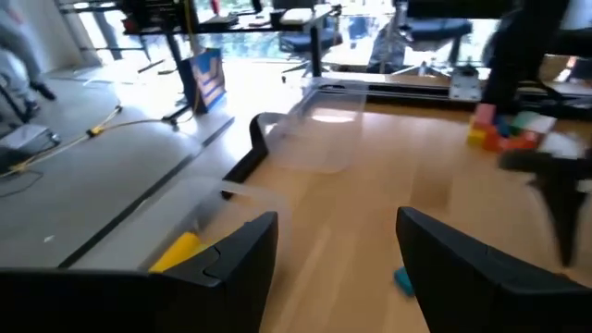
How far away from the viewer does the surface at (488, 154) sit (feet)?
Around 1.5 ft.
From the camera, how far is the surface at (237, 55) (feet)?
Around 11.7 ft.
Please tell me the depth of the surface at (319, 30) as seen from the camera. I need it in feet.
Around 7.1 ft.
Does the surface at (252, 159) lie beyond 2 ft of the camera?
No.
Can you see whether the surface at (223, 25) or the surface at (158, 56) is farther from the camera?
The surface at (158, 56).
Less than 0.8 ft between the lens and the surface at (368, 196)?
No.
